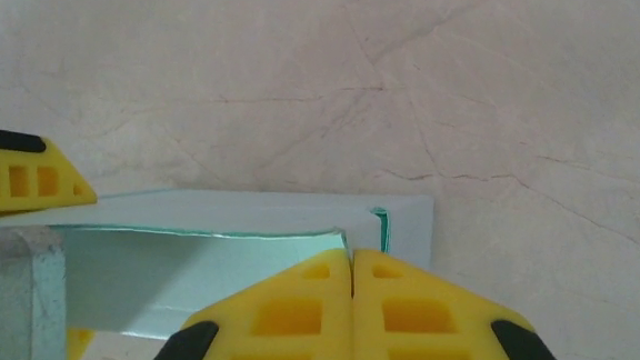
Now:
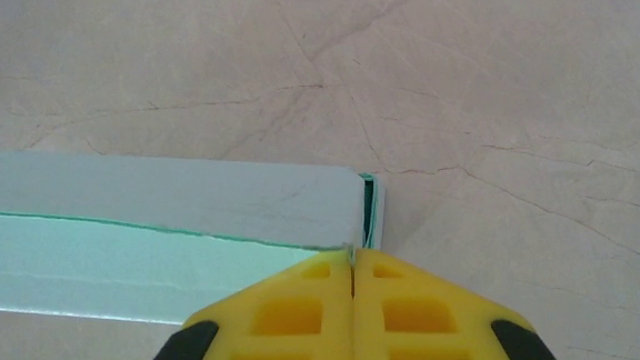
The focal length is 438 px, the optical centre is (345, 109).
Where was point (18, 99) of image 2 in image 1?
[105, 85]
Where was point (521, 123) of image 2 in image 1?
[578, 137]
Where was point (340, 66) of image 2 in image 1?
[400, 70]
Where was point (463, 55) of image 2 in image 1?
[523, 65]
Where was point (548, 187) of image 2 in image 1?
[601, 202]
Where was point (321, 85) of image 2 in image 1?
[381, 87]
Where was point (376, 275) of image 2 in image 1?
on the gripper
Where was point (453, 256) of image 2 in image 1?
[501, 260]
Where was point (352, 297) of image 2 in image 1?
on the gripper
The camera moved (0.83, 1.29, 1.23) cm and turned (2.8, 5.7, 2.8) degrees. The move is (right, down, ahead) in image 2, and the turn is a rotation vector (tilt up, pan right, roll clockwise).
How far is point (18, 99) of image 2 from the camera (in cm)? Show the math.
Same point in image 1: (105, 85)
Lens distortion: small
With the camera's turn undone = (105, 85) rotated by (-2.8, -5.7, -2.8) degrees = (45, 119)
Disparity in x = 45 - 18 = 27 px
Pixels from centre = 45 - 345 = -300 px
Depth = (focal length * move right - pixels from centre * move ahead) / disparity = (438 * 0.83 - (-300) * 1.23) / 27 = (363.54 - (-369)) / 27 = 732.54 / 27 = 27.1 cm
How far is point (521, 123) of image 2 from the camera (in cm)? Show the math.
Same point in image 1: (578, 137)
Lens distortion: small
With the camera's turn undone = (578, 137) rotated by (-2.8, -5.7, -2.8) degrees = (527, 147)
Disparity in y = 147 - 123 = 24 px
Pixels from centre = 147 - 109 = 38 px
Depth = (focal length * move down - pixels from centre * move ahead) / disparity = (438 * 1.29 - 38 * 1.23) / 24 = (565.02 - 46.74) / 24 = 518.28 / 24 = 21.6 cm
